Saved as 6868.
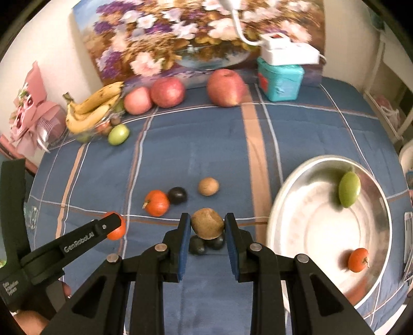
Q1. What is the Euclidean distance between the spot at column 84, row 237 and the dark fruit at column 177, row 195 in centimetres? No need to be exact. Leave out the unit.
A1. 13

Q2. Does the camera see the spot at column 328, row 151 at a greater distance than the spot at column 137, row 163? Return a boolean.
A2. False

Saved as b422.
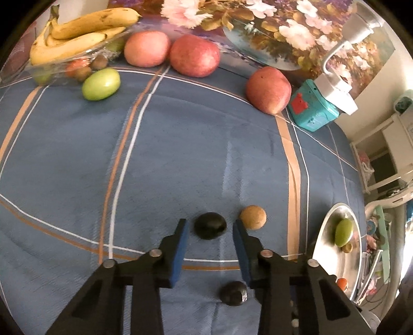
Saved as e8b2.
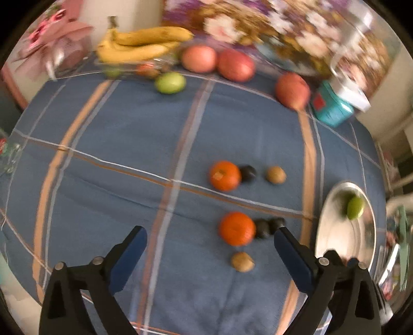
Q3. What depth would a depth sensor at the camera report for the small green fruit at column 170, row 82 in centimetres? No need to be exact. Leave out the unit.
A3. 22

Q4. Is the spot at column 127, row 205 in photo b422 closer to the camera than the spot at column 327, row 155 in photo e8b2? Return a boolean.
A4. True

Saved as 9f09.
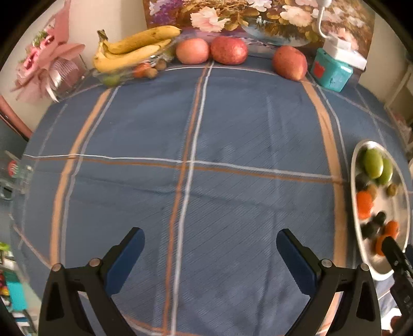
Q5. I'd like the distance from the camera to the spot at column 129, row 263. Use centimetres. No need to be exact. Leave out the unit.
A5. 8

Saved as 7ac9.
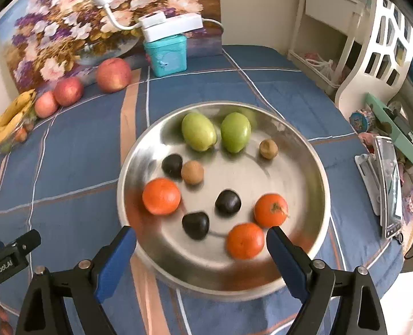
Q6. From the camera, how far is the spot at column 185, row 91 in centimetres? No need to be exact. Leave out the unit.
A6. 28

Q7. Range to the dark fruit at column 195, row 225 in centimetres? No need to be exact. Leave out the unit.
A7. 16

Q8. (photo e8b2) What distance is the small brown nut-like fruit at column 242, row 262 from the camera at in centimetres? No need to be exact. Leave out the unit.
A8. 16

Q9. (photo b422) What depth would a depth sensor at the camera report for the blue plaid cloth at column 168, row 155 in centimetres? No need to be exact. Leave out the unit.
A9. 15

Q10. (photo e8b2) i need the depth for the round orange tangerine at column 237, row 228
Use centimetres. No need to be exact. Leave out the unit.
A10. 17

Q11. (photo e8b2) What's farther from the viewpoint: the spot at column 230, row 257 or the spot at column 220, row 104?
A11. spot at column 220, row 104

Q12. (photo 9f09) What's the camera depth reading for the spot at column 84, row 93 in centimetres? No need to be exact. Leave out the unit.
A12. 28

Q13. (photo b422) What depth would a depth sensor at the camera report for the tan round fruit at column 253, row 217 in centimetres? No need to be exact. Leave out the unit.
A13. 14

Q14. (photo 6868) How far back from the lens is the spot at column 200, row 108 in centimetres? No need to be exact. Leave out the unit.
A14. 30

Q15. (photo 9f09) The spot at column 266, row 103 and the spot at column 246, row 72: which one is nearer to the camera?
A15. spot at column 266, row 103

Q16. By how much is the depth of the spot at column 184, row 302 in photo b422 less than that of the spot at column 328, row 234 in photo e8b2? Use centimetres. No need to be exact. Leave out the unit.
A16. 9

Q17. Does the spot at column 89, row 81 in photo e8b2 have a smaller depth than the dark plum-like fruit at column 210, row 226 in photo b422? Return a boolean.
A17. False

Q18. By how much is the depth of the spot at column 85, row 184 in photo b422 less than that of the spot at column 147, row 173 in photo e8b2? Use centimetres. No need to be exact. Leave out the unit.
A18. 9

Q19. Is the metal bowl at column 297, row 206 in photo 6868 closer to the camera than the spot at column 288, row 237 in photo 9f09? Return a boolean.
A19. False

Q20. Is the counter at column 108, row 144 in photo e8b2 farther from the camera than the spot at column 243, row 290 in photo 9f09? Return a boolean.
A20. True

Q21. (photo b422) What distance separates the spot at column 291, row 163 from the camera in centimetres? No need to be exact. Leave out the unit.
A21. 20

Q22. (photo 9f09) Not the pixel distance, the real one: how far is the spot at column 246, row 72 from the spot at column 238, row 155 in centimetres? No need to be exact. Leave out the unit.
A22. 19

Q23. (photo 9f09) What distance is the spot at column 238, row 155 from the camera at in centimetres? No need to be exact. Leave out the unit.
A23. 19

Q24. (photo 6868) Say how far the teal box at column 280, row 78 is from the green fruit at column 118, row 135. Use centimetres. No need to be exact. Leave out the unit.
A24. 34

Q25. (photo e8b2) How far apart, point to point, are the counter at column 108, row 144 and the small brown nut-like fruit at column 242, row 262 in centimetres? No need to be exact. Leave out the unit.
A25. 25

